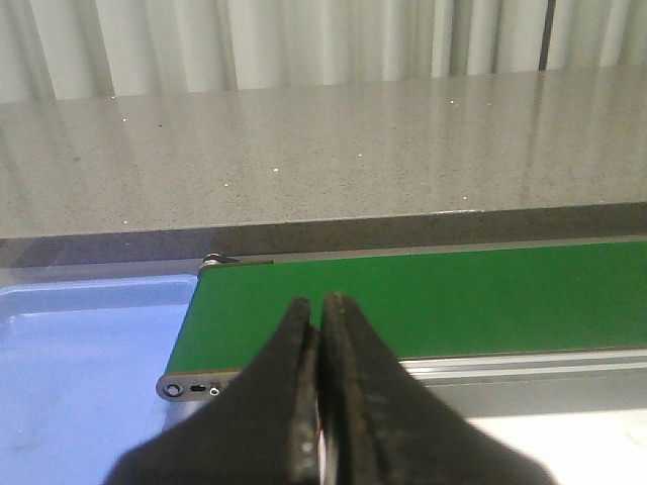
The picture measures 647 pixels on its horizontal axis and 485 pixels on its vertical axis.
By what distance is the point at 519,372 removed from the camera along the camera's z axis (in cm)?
39.6

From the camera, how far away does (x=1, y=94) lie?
1123 mm

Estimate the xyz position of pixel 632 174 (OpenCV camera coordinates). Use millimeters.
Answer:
(370, -55, 600)

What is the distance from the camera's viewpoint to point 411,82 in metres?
1.091

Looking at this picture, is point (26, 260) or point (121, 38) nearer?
point (26, 260)

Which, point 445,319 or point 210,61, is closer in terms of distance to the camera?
point 445,319

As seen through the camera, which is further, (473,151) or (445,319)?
(473,151)

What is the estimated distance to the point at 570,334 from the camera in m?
0.404

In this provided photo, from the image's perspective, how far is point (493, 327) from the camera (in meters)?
0.417

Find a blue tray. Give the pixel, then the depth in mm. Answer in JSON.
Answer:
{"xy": [81, 344], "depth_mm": 533}

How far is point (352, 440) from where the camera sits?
6.9cm

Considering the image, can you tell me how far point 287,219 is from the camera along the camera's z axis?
556 millimetres

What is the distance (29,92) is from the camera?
113.1 cm

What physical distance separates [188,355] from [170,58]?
0.852m

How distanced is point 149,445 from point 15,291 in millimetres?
611

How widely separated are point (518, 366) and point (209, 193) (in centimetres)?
41.0

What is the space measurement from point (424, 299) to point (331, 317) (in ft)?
1.210

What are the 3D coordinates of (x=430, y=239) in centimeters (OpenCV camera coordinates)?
(12.0, 2.3, 56.3)
